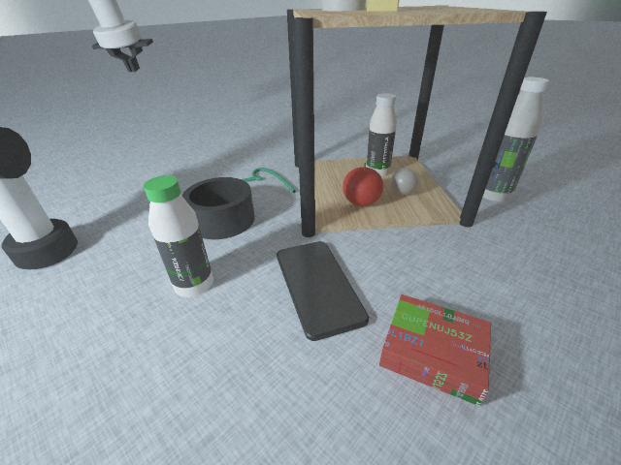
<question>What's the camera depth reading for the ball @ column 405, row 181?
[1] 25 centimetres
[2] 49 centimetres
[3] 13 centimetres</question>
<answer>[2]</answer>
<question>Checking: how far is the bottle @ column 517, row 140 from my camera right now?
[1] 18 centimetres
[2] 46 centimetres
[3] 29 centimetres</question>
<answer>[2]</answer>
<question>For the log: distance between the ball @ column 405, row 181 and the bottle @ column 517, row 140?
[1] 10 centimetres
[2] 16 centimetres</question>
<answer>[2]</answer>
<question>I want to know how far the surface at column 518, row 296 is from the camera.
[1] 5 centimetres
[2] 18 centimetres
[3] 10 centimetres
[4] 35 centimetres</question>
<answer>[4]</answer>
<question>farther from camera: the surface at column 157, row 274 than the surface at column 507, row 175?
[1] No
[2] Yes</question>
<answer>[1]</answer>
